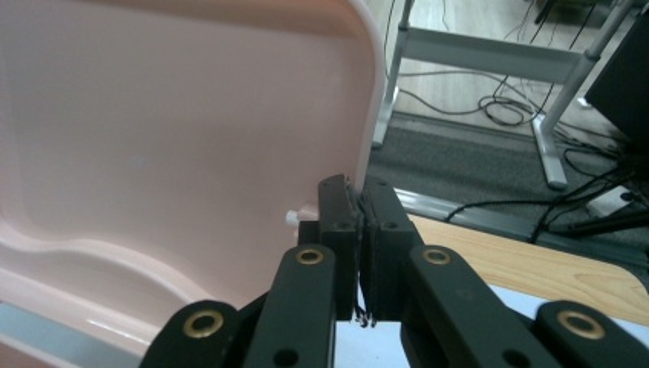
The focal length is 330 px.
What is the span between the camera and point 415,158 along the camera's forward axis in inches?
55.42

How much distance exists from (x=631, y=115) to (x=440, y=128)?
2.459 feet

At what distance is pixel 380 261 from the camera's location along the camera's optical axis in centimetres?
7.8

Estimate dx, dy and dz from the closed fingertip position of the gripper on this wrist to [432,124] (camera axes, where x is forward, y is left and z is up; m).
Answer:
(1.460, -0.504, 0.283)

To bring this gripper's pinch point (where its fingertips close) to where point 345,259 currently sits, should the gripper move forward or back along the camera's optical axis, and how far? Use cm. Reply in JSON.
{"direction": "back", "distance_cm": 3.5}

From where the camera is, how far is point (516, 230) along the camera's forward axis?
118.0 cm

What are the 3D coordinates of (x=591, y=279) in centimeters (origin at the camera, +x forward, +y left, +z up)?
(35.4, -28.7, -10.3)

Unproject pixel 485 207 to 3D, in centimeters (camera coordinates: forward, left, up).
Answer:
(124.7, -60.9, -9.1)

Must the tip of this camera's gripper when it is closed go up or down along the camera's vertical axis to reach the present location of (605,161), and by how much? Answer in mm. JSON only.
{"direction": "up", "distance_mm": 102}

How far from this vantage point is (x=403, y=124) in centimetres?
156.2

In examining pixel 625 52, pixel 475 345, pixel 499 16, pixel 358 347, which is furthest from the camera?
pixel 499 16

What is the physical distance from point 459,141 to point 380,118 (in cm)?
37.1

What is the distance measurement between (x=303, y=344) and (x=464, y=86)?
2006mm

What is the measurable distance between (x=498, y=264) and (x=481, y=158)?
1.184 metres

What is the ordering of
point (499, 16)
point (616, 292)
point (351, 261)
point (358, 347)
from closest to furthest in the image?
point (351, 261) < point (358, 347) < point (616, 292) < point (499, 16)

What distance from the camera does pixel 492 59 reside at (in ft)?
4.545

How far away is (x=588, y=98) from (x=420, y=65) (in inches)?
33.15

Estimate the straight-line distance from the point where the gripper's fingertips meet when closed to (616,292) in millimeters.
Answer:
391

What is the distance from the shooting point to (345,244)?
7.7cm

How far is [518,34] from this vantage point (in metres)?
2.138

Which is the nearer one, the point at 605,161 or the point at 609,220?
the point at 609,220

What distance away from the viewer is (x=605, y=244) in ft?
3.774

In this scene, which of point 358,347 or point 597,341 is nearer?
point 597,341

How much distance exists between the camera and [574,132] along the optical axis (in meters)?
1.573

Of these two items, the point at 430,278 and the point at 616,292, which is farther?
the point at 616,292

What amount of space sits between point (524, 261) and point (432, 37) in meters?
1.255

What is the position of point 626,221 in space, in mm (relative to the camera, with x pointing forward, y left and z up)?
(1120, -1026, -129)
